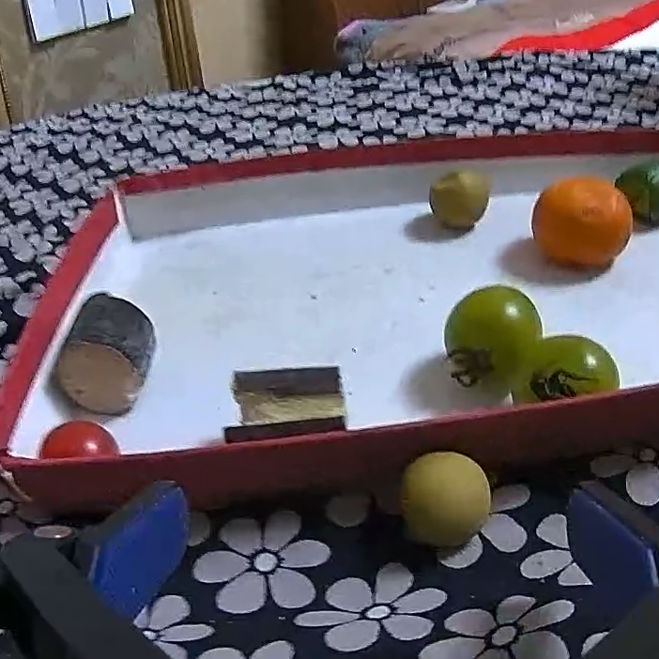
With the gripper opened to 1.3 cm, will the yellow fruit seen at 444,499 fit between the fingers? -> No.
